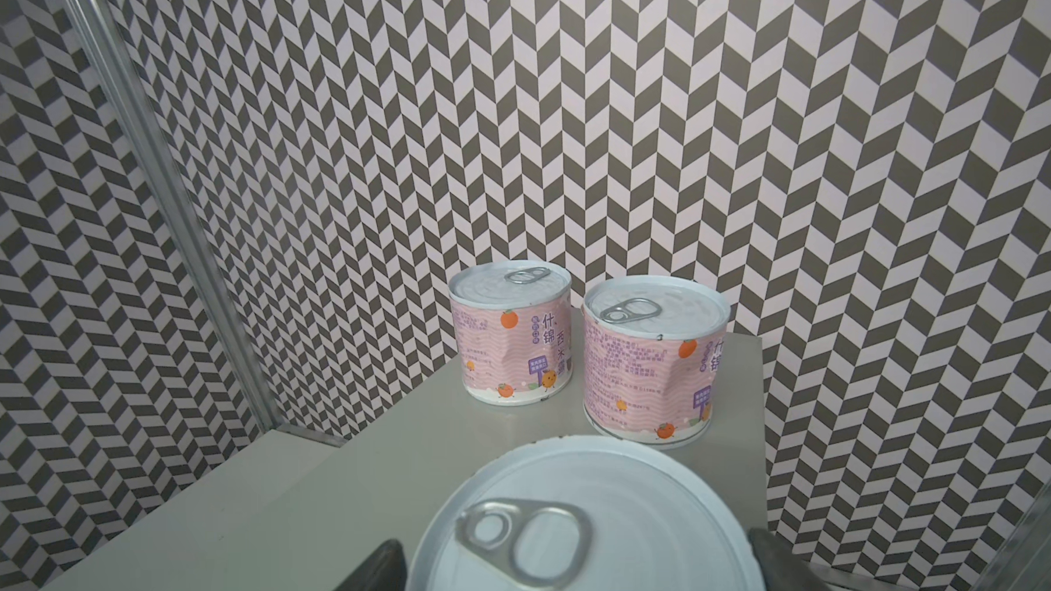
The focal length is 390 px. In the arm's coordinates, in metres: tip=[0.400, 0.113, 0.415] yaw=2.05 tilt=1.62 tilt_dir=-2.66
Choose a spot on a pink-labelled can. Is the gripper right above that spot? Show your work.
Pink-labelled can: at (655, 319)
Going straight down, the gripper lands at: (558, 562)
Error right in the image ≈ 0.049 m
Error up in the image ≈ 0.111 m
Image right, in the arm's axes = (cos(yaw), sin(yaw)) = (cos(2.05), sin(2.05)) = (-0.461, 0.887)
Image up, in the arm's axes = (-sin(yaw), cos(yaw)) = (-0.887, -0.461)
Move = error right · image right + error up · image up = 0.049 · (-0.461, 0.887) + 0.111 · (-0.887, -0.461) = (-0.121, -0.008) m
Goal = tip + move = (0.400, 0.113) + (-0.121, -0.008) = (0.279, 0.105) m
Distance to move = √((-0.121)² + (-0.008)²) = 0.121 m
Lined up (within 0.02 m)? 0.121 ≥ 0.02, so no
